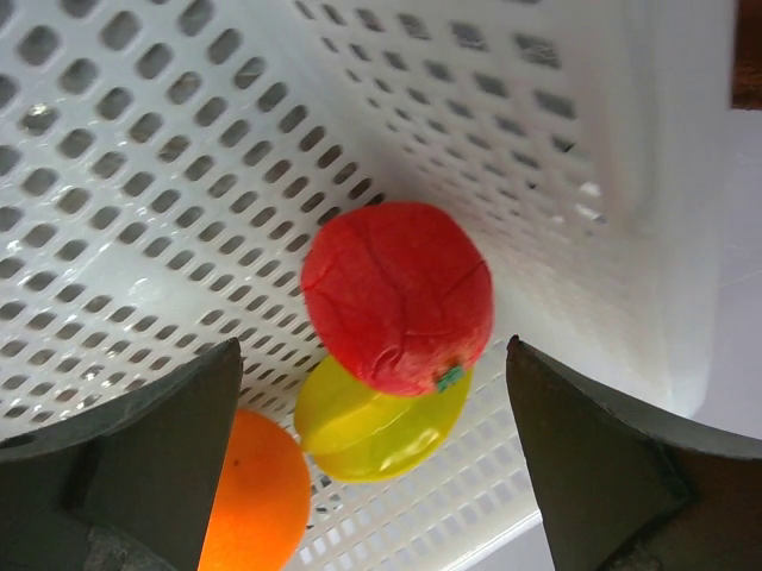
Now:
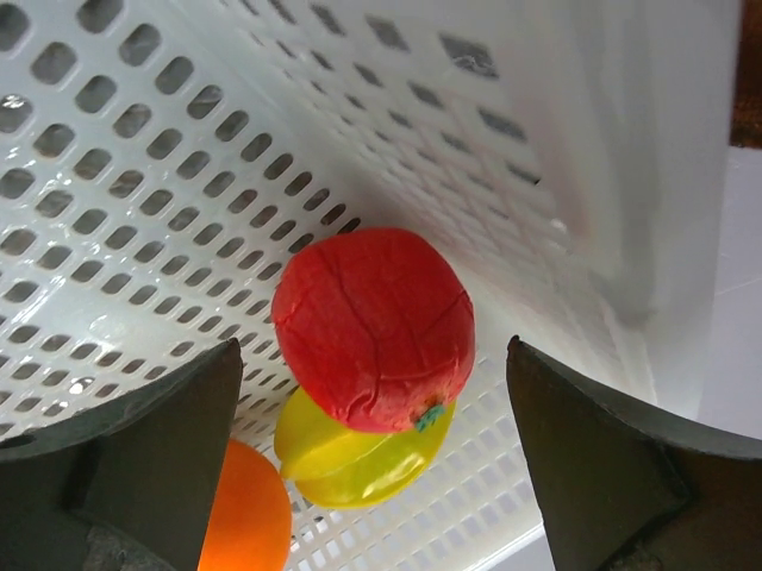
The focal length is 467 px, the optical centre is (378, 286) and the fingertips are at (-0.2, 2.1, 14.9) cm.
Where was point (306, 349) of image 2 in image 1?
[334, 309]
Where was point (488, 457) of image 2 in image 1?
[485, 447]
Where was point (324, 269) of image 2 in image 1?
[353, 235]
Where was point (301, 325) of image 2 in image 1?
[331, 286]
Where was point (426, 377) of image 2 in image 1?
[449, 335]
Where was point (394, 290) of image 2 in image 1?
[420, 253]
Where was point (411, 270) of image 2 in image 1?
[435, 236]
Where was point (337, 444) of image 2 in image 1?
[356, 416]
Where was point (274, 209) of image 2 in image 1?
[306, 181]
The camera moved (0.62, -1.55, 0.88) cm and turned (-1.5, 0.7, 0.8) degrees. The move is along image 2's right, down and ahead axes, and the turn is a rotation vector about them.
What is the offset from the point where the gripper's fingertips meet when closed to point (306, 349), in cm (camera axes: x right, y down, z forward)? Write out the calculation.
In image 1: (334, 309)
Lens distortion: small
With the camera's turn undone = (334, 309) rotated by (1.5, -0.7, -0.8) degrees = (329, 297)
Shift in y = 297 - 349 = -52 px
Pixels from centre = 297 - 286 = 11 px
Depth = (focal length * move down - pixels from centre * move ahead) / shift = (467 * (-1.55) - 11 * 0.88) / (-52) = (-723.85 - 9.68) / (-52) = -733.53 / (-52) = 14.1 cm
Right of the camera = (x - centre x) * depth / focal length = (306 - 378) * 14.1 / 467 = -2.2 cm
Down from the camera = (y - centre y) * depth / focal length = (349 - 286) * 14.1 / 467 = 1.9 cm
Offset = (right, down, depth) - fingertips = (-2.2, 1.9, 14.1) - (-0.2, 2.1, 14.9) = (-2.0, -0.2, -0.8) cm
Is that point where the fingertips would close? maybe
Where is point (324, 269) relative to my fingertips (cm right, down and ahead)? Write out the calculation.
In image 1: (353, 235)
Lens distortion: small
With the camera's turn undone = (353, 235) rotated by (1.5, -0.7, -0.8) degrees = (346, 223)
Shift in y = 223 - 269 = -46 px
Pixels from centre = 223 - 286 = -63 px
Depth = (focal length * move down - pixels from centre * move ahead) / shift = (467 * (-1.55) - (-63) * 0.88) / (-46) = (-723.85 - (-55.44)) / (-46) = -668.41 / (-46) = 14.5 cm
Right of the camera = (x - centre x) * depth / focal length = (324 - 378) * 14.5 / 467 = -1.7 cm
Down from the camera = (y - centre y) * depth / focal length = (269 - 286) * 14.5 / 467 = -0.5 cm
Offset = (right, down, depth) - fingertips = (-1.7, -0.5, 14.5) - (-0.2, 2.1, 14.9) = (-1.5, -2.6, -0.4) cm
Is that point where the fingertips would close? no
